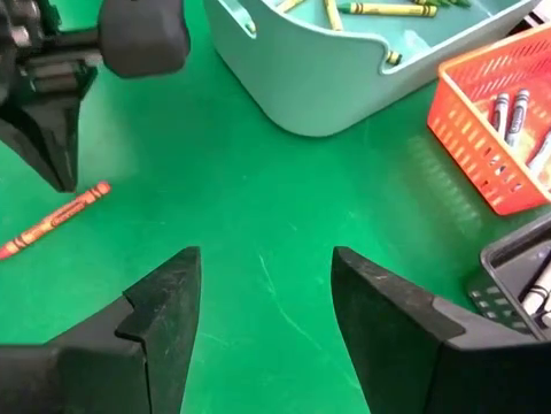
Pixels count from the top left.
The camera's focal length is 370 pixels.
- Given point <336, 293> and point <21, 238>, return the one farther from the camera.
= point <21, 238>
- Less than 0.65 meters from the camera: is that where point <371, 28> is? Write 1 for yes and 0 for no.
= 1
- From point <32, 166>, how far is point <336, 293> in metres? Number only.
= 0.204
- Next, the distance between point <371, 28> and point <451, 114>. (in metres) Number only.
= 0.129
